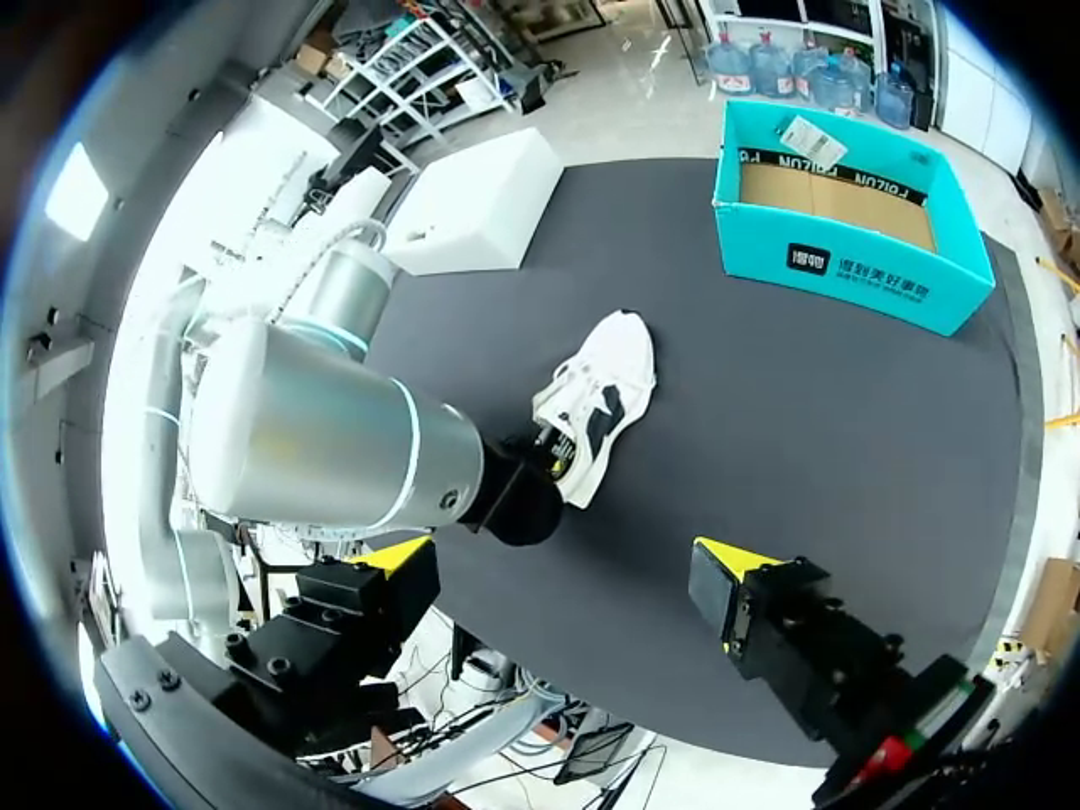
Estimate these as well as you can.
Query: narrower than 4.9 centimeters, the shoe seen at 598,395? Reply YES or NO.
Result: NO
Query: Estimate how far from the lens the shoe seen at 598,395 is.
Result: 44 centimeters
Query: how long the shoe seen at 598,395 in real life
Result: 22 centimeters
